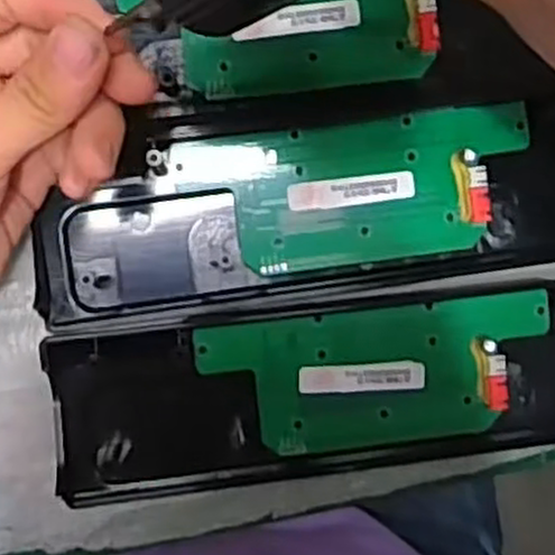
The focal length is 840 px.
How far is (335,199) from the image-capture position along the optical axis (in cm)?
32.2

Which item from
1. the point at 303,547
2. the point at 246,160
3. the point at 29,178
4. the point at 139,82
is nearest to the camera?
the point at 139,82

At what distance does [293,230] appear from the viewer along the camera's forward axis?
0.320 m

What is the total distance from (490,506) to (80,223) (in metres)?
0.374

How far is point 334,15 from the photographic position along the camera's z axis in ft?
1.039

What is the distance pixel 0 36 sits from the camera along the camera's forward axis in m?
0.253

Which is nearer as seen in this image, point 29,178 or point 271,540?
point 29,178

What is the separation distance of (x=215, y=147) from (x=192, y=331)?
70 mm

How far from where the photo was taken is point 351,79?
12.70 inches

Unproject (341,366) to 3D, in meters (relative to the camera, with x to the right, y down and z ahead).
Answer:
(0.025, 0.034, 0.326)

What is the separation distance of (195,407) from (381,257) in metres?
0.093

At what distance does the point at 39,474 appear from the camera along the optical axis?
0.329 m

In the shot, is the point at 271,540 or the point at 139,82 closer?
the point at 139,82

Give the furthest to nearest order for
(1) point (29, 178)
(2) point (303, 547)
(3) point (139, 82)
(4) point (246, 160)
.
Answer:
(2) point (303, 547), (4) point (246, 160), (1) point (29, 178), (3) point (139, 82)

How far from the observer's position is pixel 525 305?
32.9cm

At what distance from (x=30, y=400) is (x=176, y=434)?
0.056m

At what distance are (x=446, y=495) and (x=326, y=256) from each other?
26.6 cm

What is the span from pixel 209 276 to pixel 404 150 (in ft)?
0.295

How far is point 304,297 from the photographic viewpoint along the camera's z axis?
1.085 feet

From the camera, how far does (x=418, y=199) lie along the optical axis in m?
0.324

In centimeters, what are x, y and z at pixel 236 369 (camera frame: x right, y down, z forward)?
(-1.6, 3.5, 32.3)

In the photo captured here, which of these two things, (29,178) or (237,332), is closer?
(29,178)

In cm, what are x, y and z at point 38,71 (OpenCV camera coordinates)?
(-6.6, -5.7, 23.5)
